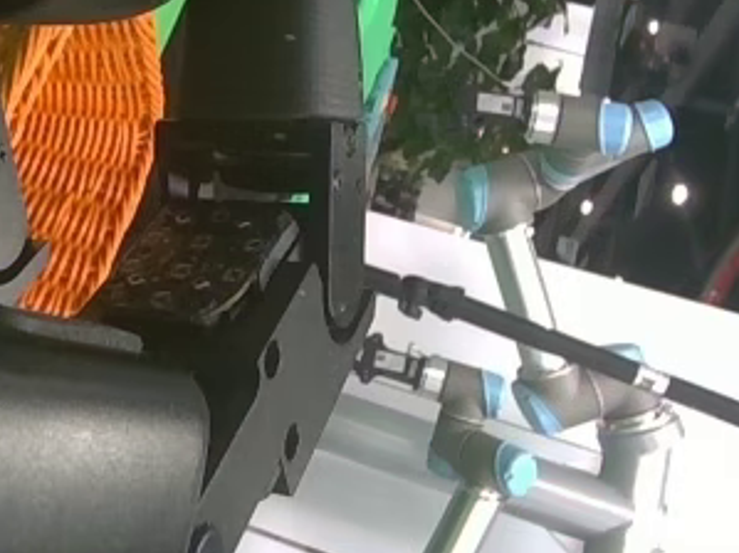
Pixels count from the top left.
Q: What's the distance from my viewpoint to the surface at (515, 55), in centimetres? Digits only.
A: 453.1
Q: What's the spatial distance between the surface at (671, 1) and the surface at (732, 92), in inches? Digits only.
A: 27.1
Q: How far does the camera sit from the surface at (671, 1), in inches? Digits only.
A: 238.6
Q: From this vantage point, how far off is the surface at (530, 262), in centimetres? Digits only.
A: 178.7
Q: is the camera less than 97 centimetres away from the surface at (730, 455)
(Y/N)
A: N.
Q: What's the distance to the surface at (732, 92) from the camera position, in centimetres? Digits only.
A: 588.2
